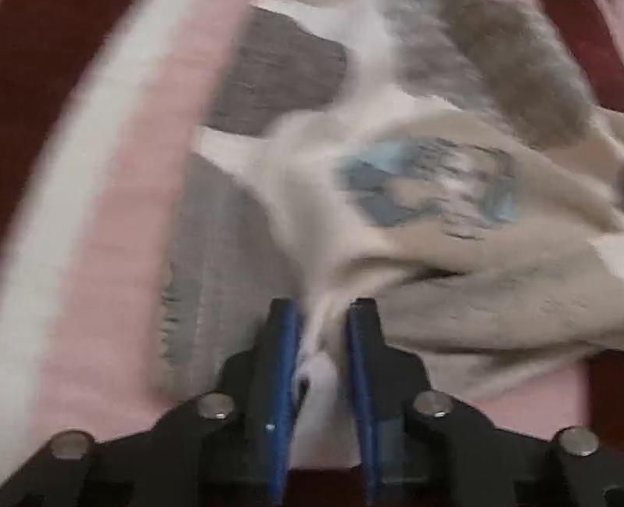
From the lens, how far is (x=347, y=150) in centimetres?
16.1

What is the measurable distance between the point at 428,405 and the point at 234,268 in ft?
0.262

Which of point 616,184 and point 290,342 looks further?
point 616,184

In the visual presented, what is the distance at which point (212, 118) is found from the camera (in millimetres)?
164

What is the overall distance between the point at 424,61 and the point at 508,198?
7.4 centimetres

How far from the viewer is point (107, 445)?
76 mm

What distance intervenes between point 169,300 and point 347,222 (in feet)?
0.192

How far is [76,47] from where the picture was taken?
16.3 centimetres

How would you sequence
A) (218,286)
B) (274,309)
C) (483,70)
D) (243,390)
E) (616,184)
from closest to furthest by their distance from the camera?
(243,390)
(274,309)
(218,286)
(616,184)
(483,70)

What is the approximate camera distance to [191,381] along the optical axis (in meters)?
0.130

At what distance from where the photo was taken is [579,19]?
265 millimetres

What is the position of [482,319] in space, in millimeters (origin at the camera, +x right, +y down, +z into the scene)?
(53, 22, 142)

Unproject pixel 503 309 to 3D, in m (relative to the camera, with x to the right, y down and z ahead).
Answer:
(0.060, 0.019, 0.143)

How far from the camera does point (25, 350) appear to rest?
0.122m

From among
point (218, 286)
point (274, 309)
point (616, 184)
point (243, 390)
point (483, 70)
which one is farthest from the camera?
point (483, 70)

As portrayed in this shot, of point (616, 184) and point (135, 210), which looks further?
point (616, 184)

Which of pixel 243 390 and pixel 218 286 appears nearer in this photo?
pixel 243 390

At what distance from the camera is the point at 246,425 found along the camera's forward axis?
0.081m

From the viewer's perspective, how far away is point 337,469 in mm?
133

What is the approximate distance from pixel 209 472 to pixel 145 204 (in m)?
0.098

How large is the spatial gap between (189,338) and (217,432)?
0.061 m

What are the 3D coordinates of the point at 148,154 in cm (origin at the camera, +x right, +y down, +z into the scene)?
(-5.6, -3.2, 15.4)

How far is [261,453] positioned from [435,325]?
0.081 metres
